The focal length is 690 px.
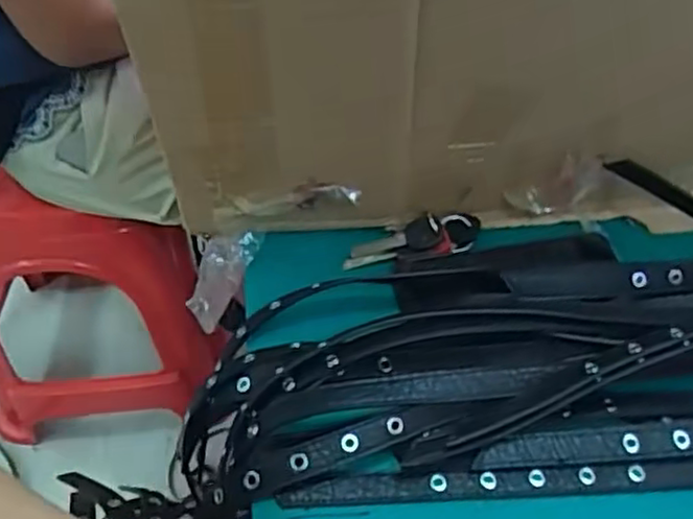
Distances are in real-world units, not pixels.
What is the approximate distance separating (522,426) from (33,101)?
0.601 meters

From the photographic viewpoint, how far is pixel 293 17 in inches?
15.25

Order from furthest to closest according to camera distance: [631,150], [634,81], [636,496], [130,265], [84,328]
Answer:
[84,328]
[130,265]
[631,150]
[634,81]
[636,496]

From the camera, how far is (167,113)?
44.3cm

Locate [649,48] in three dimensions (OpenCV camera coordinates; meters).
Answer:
(0.193, -0.134, 0.420)

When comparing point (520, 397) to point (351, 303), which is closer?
point (520, 397)

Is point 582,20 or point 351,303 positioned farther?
point 351,303

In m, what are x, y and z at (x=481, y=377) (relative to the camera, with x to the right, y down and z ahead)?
(0.083, 0.072, 0.418)

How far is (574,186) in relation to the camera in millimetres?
494

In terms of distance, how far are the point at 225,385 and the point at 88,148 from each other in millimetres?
426

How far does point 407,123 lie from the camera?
17.90 inches

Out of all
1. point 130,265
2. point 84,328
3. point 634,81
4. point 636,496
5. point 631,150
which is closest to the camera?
point 636,496

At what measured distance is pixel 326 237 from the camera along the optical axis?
0.541 m

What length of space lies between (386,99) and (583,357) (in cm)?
20.6

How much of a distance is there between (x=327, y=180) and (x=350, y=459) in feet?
0.637

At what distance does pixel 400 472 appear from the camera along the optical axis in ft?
1.342

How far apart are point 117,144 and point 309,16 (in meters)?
0.451

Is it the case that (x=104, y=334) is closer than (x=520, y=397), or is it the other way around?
(x=520, y=397)

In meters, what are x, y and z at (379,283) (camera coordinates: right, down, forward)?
(0.025, 0.017, 0.496)

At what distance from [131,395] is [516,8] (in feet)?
2.934

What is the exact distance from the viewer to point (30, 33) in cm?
63.2

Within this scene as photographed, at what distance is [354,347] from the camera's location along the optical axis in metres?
0.425

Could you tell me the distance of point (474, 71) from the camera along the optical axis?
42.1 centimetres
